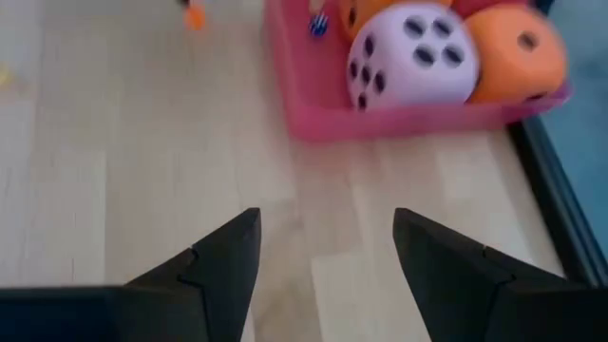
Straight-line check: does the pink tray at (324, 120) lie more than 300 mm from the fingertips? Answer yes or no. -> No.
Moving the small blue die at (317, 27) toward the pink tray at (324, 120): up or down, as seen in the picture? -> down
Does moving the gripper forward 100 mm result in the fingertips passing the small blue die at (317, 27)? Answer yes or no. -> No.
